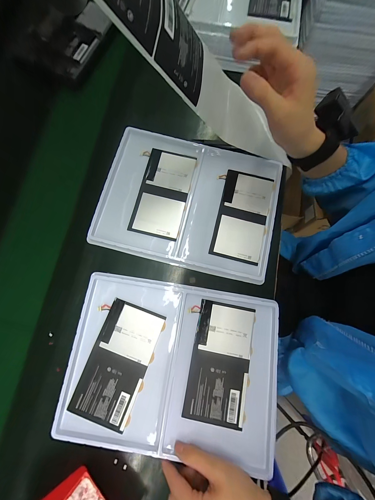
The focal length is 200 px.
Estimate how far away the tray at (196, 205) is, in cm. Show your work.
Edges: (103, 185), (273, 225)
True span ≈ 32.8 cm
Span in pixels = sqrt((273 - 103)^2 + (225 - 185)^2) = 175 px
Distance = focal length * true span / span in pixels = 200 * 32.8 / 175 = 37.5 cm
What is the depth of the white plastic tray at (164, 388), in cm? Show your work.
Edges: (70, 353), (276, 394)
True span ≈ 33.4 cm
Span in pixels = sqrt((276 - 70)^2 + (394 - 353)^2) = 210 px
Distance = focal length * true span / span in pixels = 200 * 33.4 / 210 = 31.8 cm
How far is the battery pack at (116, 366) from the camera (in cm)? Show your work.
Edges: (142, 308), (93, 422)
True span ≈ 19.5 cm
Span in pixels = sqrt((142 - 93)^2 + (422 - 308)^2) = 124 px
Distance = focal length * true span / span in pixels = 200 * 19.5 / 124 = 31.5 cm
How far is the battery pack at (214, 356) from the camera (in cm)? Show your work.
Edges: (231, 305), (211, 424)
True span ≈ 19.2 cm
Span in pixels = sqrt((231 - 211)^2 + (424 - 305)^2) = 121 px
Distance = focal length * true span / span in pixels = 200 * 19.2 / 121 = 31.7 cm
